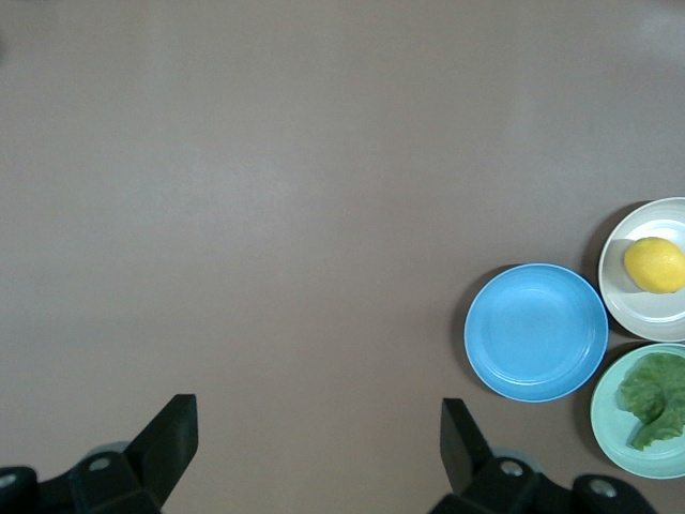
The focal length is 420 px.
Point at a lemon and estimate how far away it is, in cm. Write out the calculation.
Pixel: (653, 259)
Opposite edges: (654, 237), (654, 292)
Size in the image = 292 - 237 = 55 px
Real size ≈ 7.2 cm
Depth = focal length * real size / size in the image = 420 * 7.2 / 55 = 55.0 cm
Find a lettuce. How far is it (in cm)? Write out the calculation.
Pixel: (653, 390)
Opposite edges: (651, 354), (651, 443)
Size in the image = 443 - 354 = 89 px
Real size ≈ 12.9 cm
Depth = focal length * real size / size in the image = 420 * 12.9 / 89 = 60.9 cm
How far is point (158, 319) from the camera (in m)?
0.619
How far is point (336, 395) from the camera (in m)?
0.617
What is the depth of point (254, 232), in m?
0.603
